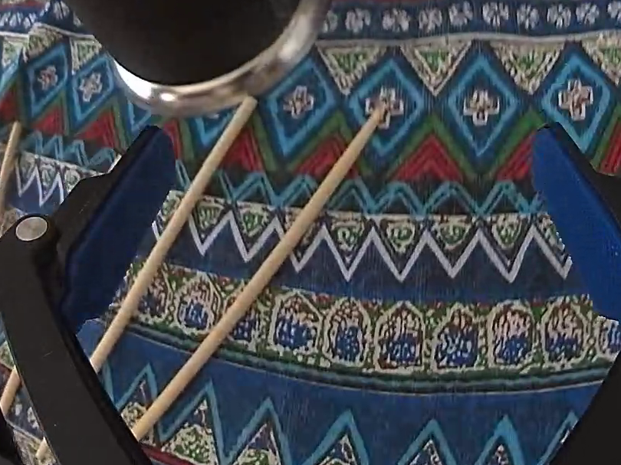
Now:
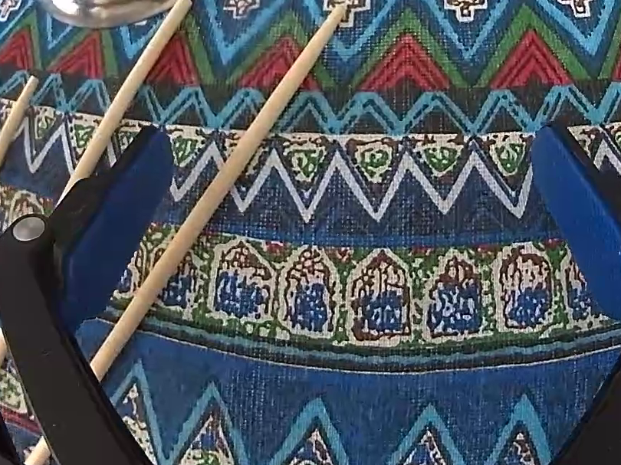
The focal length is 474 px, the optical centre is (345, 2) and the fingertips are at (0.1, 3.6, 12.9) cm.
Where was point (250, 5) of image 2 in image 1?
[305, 106]
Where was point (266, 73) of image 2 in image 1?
[319, 163]
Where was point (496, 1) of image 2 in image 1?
[507, 106]
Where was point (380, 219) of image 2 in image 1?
[403, 280]
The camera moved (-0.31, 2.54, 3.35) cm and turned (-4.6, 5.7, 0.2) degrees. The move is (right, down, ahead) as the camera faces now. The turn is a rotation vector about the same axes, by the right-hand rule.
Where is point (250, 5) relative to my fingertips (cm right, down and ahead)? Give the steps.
Same point in image 1: (305, 106)
Lens distortion: small
Without the rotation = (305, 106) rotated by (4.6, -5.7, -0.2) degrees = (258, 68)
Shift in y = 68 - 5 = 63 px
Pixels from centre = 68 - 2 = 66 px
Depth = (focal length * move down - pixels from centre * move ahead) / shift = (474 * 2.54 - 66 * 3.35) / 63 = (1203.96 - 221.1) / 63 = 982.86 / 63 = 15.6 cm
Right of the camera = (x - centre x) * depth / focal length = (250 - 345) * 15.6 / 474 = -3.1 cm
Down from the camera = (y - centre y) * depth / focal length = (5 - 2) * 15.6 / 474 = 0.1 cm
From the fingertips = (right, down, depth) - fingertips = (-3.1, 0.1, 15.6) - (0.1, 3.6, 12.9) = (-3.2, -3.5, 2.7) cm
Is that point where the fingertips would close? no
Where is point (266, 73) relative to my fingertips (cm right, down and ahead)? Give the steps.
Same point in image 1: (319, 163)
Lens distortion: too large to triangulate
Depth ≈ 13.6 cm
Right of the camera = (x - centre x) * depth / focal length = (266 - 345) * 13.6 / 474 = -2.3 cm
Down from the camera = (y - centre y) * depth / focal length = (73 - 2) * 13.6 / 474 = 2.0 cm
From the fingertips = (right, down, depth) - fingertips = (-2.3, 2.0, 13.6) - (0.1, 3.6, 12.9) = (-2.4, -1.6, 0.7) cm
Is that point where the fingertips would close? maybe
